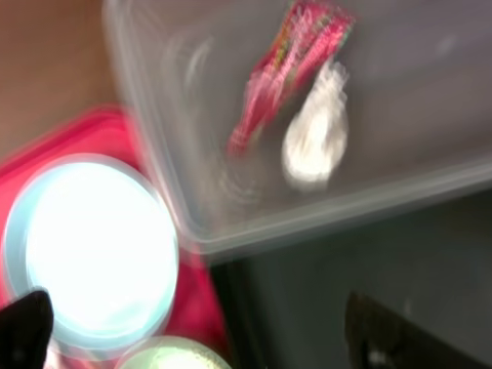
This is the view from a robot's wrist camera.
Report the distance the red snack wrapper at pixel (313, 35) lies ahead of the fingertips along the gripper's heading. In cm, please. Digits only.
21.8
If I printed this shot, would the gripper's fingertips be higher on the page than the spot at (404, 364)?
yes
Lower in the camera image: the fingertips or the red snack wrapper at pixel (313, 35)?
the fingertips
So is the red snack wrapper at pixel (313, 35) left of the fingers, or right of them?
right
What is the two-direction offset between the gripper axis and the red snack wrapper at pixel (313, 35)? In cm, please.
right 9.1 / up 6.9
